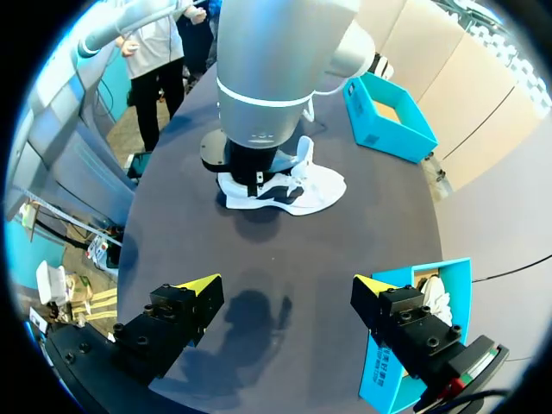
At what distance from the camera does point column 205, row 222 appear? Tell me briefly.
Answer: 38.2 cm, roughly.
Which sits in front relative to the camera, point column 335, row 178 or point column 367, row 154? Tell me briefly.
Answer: I'd say point column 335, row 178.
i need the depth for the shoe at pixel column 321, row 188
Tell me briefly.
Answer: The camera is 38.9 cm from the shoe at pixel column 321, row 188.
